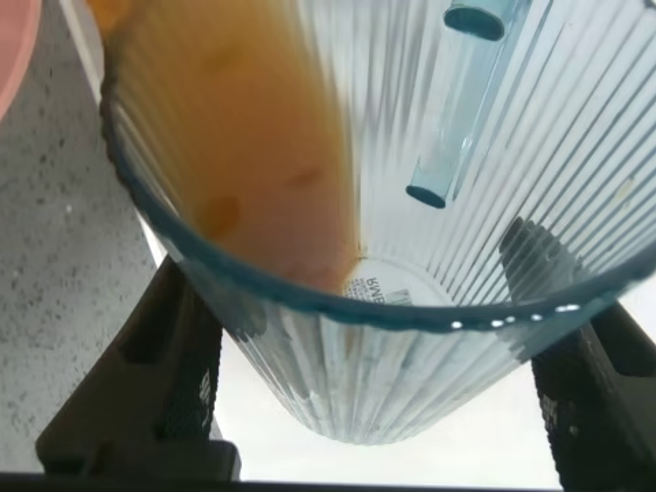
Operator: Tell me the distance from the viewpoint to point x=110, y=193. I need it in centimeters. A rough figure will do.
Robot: Estimated at 23 cm.
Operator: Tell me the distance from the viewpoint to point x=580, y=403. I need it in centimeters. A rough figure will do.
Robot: Estimated at 8 cm.
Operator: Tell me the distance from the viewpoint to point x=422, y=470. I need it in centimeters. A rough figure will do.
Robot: Estimated at 31 cm.
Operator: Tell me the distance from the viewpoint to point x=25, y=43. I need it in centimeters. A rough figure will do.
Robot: Estimated at 11 cm.
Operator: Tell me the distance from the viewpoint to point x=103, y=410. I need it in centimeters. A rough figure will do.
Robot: Estimated at 7 cm.
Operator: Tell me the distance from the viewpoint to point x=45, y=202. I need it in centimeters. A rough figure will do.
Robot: Estimated at 20 cm.
